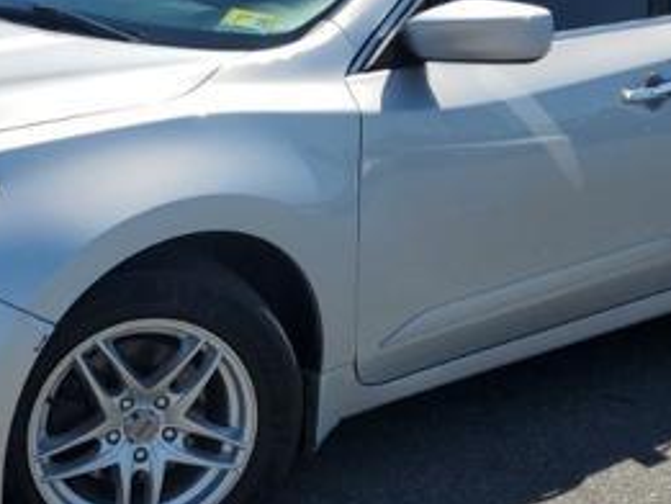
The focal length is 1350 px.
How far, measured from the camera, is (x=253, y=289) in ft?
9.95

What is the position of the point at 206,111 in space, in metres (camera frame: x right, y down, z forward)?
(-0.27, -0.30, 2.86)

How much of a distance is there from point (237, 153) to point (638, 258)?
152 centimetres

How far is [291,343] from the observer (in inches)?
123

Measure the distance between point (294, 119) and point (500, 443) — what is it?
1.30 meters

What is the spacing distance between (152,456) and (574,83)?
1525 mm

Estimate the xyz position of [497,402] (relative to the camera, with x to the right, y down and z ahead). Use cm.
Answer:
(48, 45, 411)

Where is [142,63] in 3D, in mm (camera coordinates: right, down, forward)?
(-432, -424, 2990)

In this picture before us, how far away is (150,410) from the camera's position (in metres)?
2.87

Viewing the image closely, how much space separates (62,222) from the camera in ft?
8.43

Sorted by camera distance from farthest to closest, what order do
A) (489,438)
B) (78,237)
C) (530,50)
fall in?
(489,438), (530,50), (78,237)

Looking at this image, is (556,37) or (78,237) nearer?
(78,237)

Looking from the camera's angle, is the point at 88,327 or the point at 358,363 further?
the point at 358,363

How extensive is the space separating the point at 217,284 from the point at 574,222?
1.19m

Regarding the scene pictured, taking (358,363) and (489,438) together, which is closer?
(358,363)

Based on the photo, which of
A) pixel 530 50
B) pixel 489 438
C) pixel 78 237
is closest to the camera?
pixel 78 237

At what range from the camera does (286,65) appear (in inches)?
120

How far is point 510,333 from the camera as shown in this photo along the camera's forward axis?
3630mm

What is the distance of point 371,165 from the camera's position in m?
3.10

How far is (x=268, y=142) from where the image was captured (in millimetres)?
2927

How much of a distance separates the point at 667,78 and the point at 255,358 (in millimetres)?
1585

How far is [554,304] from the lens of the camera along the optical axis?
12.2 feet

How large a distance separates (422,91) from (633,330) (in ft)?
6.25
